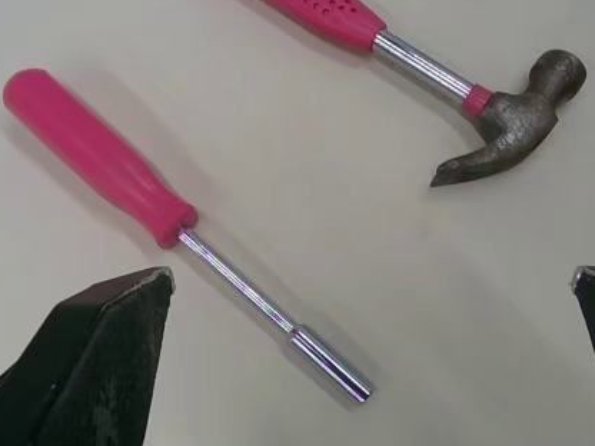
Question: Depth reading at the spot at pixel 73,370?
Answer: 6.4 centimetres.

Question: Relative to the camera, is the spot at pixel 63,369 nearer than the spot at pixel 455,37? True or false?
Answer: True.

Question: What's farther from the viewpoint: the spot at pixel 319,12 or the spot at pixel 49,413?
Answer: The spot at pixel 319,12.

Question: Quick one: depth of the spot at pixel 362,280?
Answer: 20.5 centimetres.

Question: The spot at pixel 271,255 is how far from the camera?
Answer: 21.1 centimetres.

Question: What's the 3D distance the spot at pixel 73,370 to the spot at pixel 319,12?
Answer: 19.8 centimetres.

